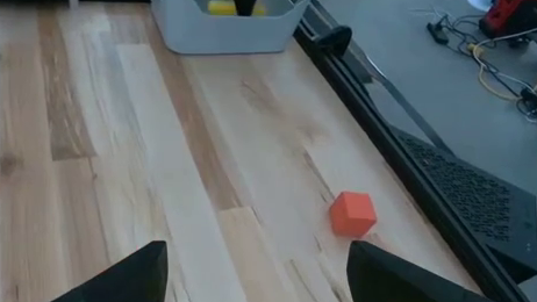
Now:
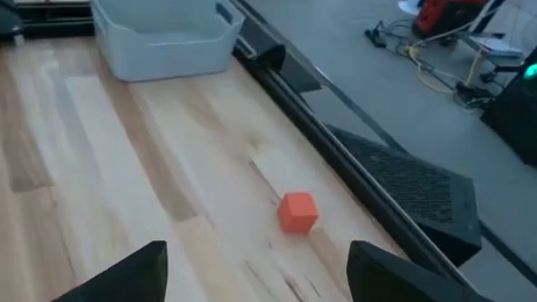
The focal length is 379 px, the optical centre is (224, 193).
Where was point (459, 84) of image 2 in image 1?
[525, 90]
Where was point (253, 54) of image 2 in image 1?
[316, 35]
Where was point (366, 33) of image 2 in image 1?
[428, 26]
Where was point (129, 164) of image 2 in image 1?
[175, 142]
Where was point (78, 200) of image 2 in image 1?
[119, 175]
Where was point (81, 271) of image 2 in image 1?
[116, 252]
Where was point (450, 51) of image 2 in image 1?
[520, 54]
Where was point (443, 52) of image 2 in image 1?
[511, 54]
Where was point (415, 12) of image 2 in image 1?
[485, 8]
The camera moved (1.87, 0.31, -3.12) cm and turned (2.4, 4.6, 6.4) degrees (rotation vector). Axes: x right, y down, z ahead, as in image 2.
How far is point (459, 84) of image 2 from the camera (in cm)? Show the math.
In image 1: (525, 90)
Lens distortion: small
Corrected for the turn = (525, 90) rotated by (-2.4, -4.6, -6.4) degrees = (464, 83)
Shift in x = 464 - 459 = 5 px, too small to triangulate
Estimated depth ~ 270.1 cm
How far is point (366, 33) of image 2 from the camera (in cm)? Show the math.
In image 1: (428, 26)
Lens distortion: small
Corrected for the turn = (428, 26) rotated by (-2.4, -4.6, -6.4) degrees = (370, 31)
Shift in x = 370 - 366 = 4 px, too small to triangulate
Estimated depth ~ 298.1 cm
